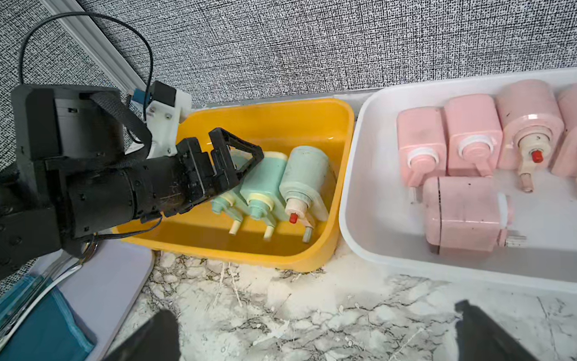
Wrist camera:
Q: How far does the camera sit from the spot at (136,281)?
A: Approx. 18.7 in
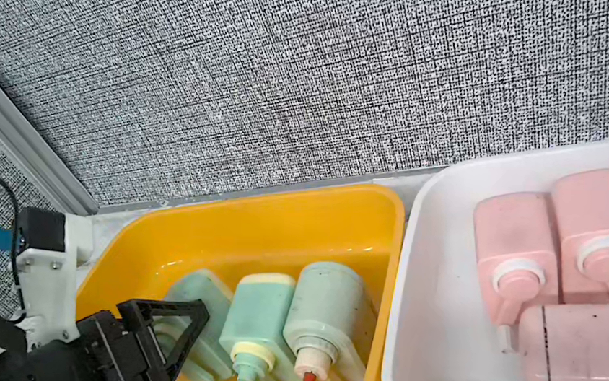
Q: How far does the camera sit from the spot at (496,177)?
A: Approx. 16.4 in
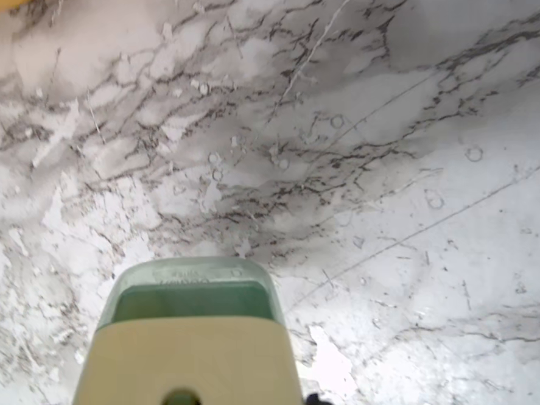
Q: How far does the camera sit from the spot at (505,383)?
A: Approx. 7.8 in
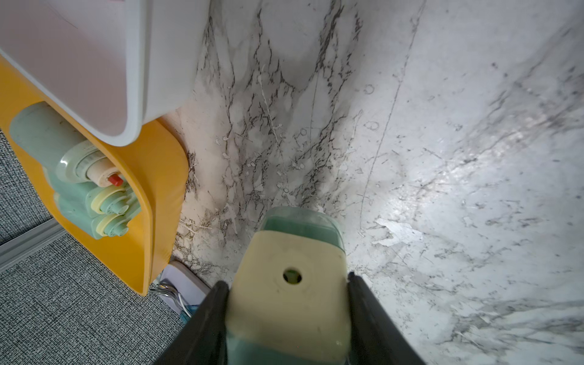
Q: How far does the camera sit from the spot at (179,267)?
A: Approx. 16.4 in
